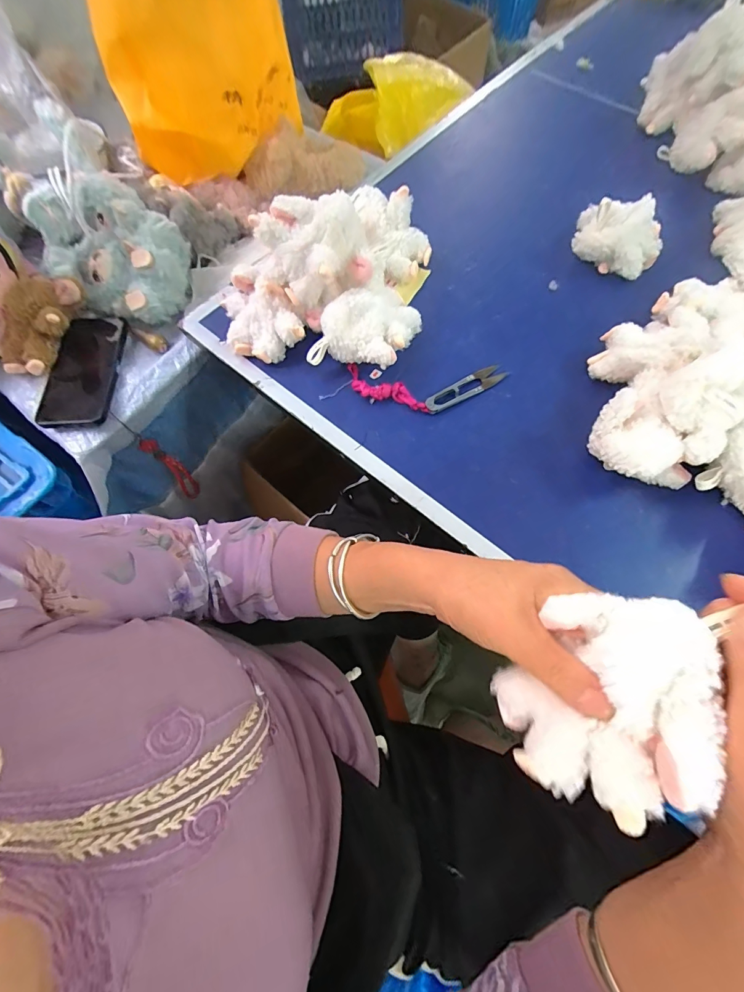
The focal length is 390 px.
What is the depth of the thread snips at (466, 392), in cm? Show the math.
Opposite edges: (427, 412), (504, 371)
Actual size ≈ 9.8 cm
Size in pixels = √((504 − 427)² + (412 − 371)²) = 87 px
Distance from the camera = focal length × actual size ÷ size in pixels = 390 × 9.8 ÷ 87 = 43.9 cm
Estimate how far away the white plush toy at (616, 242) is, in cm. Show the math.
Opposite edges: (570, 241), (662, 241)
Actual size ≈ 11.4 cm
Size in pixels = 662 − 570 = 92 px
Distance from the camera = focal length × actual size ÷ size in pixels = 390 × 11.4 ÷ 92 = 48.3 cm
